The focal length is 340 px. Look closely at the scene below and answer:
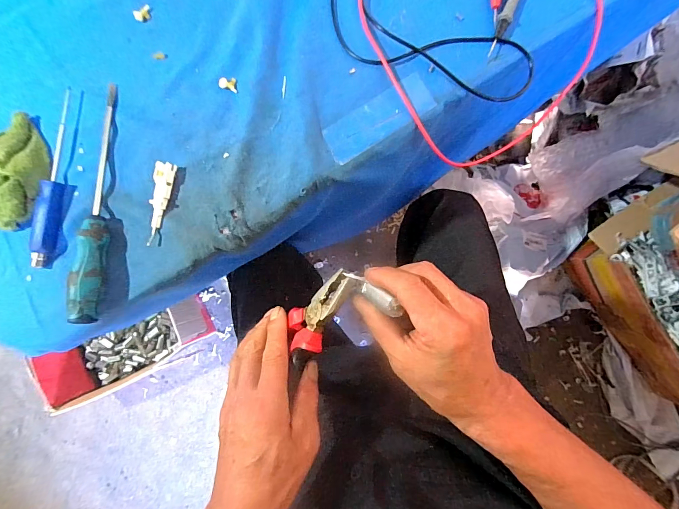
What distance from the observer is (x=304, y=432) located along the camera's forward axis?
27.6 centimetres

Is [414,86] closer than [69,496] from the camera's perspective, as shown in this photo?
Yes

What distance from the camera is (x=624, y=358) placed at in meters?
0.843

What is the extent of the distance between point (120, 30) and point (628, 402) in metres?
1.235

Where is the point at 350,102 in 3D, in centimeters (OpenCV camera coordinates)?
(1.1, -15.5, 34.8)

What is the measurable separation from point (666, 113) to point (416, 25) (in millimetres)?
695

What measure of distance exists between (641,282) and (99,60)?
37.71 inches

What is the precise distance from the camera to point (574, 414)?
887mm

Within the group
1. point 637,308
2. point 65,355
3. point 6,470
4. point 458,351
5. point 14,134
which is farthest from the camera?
point 6,470

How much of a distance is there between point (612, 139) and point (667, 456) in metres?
0.757

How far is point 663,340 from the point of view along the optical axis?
0.646 metres

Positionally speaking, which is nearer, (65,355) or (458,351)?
(458,351)

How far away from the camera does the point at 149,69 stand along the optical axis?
37.3cm

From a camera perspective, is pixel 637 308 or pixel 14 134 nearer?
pixel 14 134

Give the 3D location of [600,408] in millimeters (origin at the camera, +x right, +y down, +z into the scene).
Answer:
(676, 400, 879)

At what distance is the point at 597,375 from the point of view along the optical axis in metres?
0.886

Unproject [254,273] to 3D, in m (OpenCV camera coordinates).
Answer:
(-0.142, 0.032, 0.575)

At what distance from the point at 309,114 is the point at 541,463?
1.186ft

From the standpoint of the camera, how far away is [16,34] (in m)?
0.398

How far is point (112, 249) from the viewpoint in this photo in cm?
36.0

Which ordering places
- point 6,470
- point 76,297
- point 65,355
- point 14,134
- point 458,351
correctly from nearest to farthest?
point 458,351, point 76,297, point 14,134, point 65,355, point 6,470

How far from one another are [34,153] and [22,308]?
16.7 cm

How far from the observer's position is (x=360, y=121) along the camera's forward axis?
347 mm
